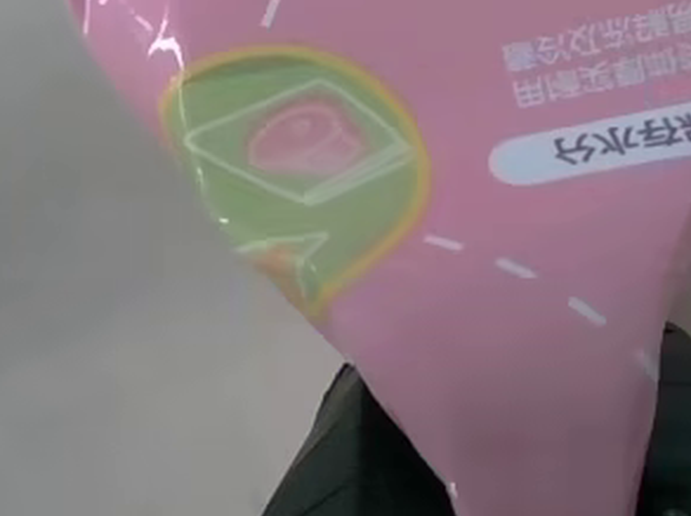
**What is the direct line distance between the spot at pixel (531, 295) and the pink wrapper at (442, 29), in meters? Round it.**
0.02

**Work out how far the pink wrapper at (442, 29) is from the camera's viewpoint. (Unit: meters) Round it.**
0.07

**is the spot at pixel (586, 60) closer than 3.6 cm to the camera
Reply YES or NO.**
NO

